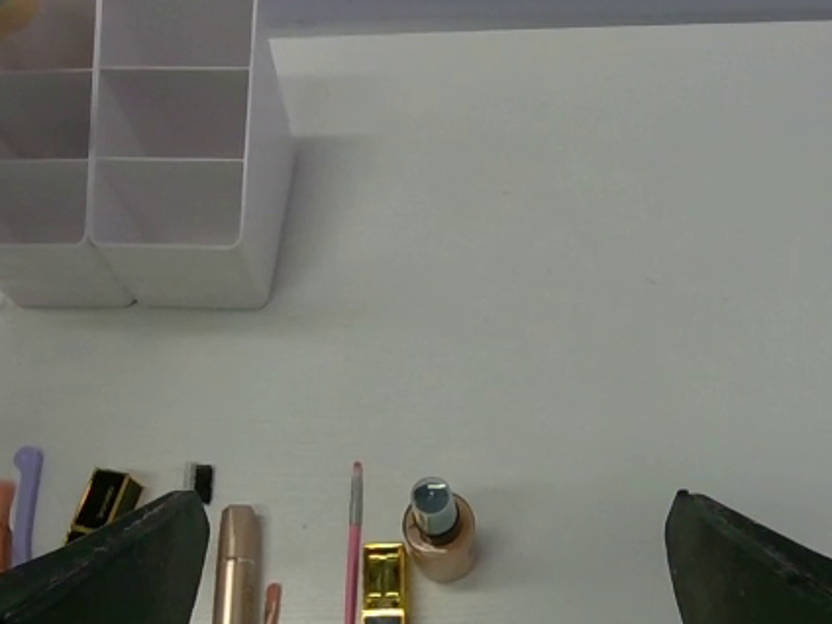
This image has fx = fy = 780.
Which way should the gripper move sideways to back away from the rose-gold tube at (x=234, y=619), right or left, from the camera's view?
right

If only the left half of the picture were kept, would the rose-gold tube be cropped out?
no

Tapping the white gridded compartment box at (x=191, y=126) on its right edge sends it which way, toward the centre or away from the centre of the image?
away from the centre

